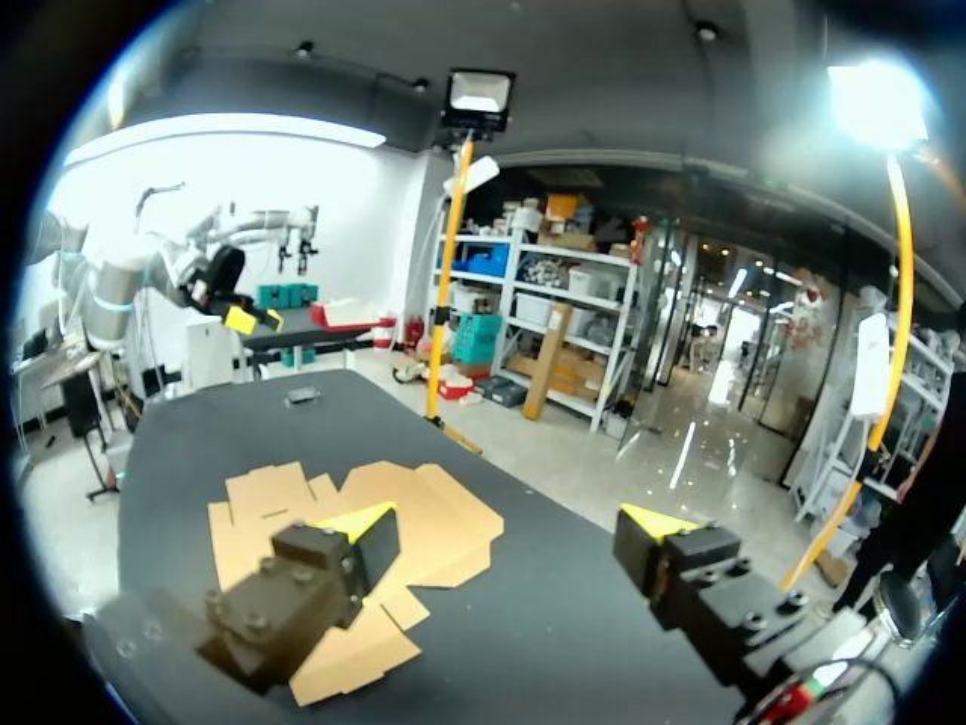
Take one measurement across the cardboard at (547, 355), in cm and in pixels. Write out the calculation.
True size ≈ 97.3 cm
Edge pixels: (529, 417), (564, 303)
Size in the image = sqrt((564 - 529)^2 + (417 - 303)^2) = 119 px
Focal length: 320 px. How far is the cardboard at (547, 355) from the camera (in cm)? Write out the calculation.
Distance from the camera = focal length * true size / size in the image = 320 * 97.3 / 119 = 261.6 cm
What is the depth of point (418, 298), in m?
3.581
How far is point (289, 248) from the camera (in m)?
1.641
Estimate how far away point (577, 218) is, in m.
2.358
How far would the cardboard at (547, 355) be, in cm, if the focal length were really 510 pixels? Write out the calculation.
Distance from the camera = focal length * true size / size in the image = 510 * 97.3 / 119 = 417.0 cm
